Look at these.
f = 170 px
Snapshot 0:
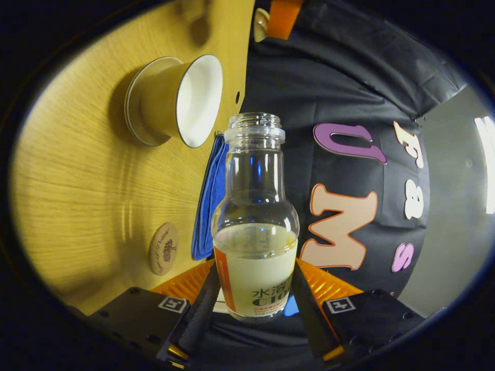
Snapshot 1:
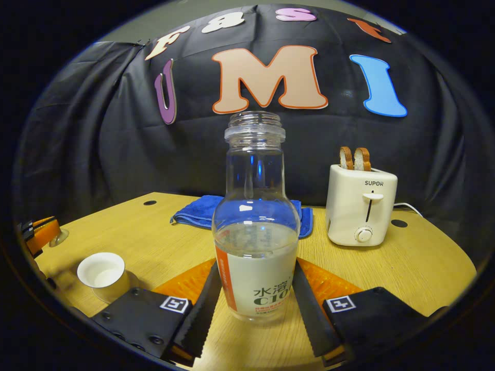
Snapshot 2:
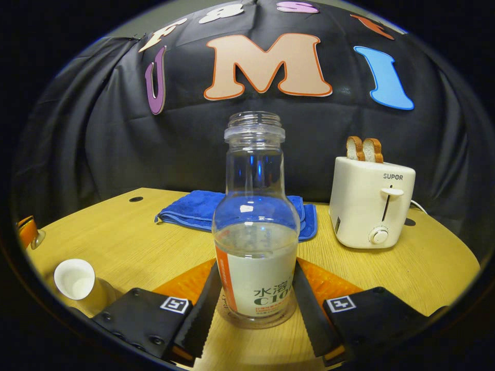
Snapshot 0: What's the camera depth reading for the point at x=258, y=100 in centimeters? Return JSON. {"estimate_cm": 66.7}
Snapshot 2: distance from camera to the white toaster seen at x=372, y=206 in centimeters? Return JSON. {"estimate_cm": 19.0}
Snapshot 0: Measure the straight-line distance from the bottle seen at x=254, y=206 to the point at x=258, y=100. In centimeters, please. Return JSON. {"estimate_cm": 73.4}
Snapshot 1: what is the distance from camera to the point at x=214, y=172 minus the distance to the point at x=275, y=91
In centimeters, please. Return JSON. {"estimate_cm": 16.5}
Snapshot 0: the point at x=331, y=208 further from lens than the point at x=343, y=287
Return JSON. {"estimate": true}
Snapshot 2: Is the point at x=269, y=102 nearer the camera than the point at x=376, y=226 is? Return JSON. {"estimate": false}
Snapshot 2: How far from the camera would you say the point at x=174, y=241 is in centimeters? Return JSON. {"estimate_cm": 27.7}
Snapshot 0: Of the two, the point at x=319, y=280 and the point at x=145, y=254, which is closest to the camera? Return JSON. {"estimate": "point at x=319, y=280"}
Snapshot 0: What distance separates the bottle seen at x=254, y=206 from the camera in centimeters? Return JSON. {"estimate_cm": 9.5}
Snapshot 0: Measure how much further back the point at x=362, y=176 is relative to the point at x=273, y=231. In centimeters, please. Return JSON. {"estimate_cm": 50.0}
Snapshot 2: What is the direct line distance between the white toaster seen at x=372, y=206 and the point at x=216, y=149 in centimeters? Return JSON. {"estimate_cm": 44.1}
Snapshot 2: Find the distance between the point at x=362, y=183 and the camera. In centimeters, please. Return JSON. {"estimate_cm": 19.7}
